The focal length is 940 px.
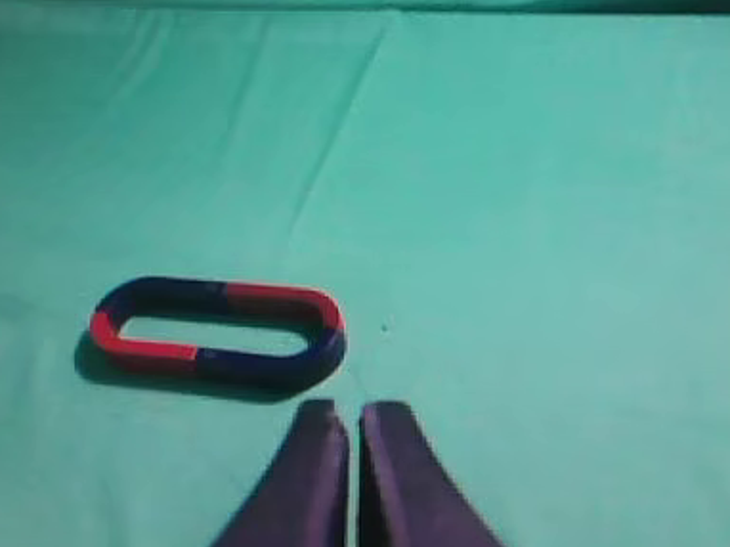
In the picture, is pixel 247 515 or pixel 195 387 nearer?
pixel 247 515

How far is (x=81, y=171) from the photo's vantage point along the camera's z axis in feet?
2.382

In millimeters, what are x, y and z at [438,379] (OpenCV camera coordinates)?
(41, 58, 527)

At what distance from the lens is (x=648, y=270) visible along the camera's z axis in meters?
0.550

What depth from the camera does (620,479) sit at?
46.7 cm

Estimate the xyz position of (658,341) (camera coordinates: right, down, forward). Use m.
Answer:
(0.158, 0.036, 0.516)

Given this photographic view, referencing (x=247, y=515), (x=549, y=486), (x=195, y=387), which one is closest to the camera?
(x=247, y=515)

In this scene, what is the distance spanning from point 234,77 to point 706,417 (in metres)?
0.470

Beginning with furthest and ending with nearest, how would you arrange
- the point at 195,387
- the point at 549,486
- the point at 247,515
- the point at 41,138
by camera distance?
the point at 41,138, the point at 195,387, the point at 549,486, the point at 247,515

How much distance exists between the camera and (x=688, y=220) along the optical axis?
570 mm

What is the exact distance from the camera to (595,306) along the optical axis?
54.1cm

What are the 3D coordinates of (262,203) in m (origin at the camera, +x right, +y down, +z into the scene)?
(-0.072, -0.049, 0.658)

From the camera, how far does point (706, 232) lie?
0.561 m

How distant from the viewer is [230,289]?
577mm

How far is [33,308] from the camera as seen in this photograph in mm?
626

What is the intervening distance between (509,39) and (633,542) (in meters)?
0.420

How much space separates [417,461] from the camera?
10.0 centimetres

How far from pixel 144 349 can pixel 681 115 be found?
384 millimetres

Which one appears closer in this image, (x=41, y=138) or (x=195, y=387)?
(x=195, y=387)

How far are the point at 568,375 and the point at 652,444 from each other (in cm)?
5.7

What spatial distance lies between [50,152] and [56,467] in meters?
0.311

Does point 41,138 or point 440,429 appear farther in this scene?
point 41,138

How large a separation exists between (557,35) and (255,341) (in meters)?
0.350
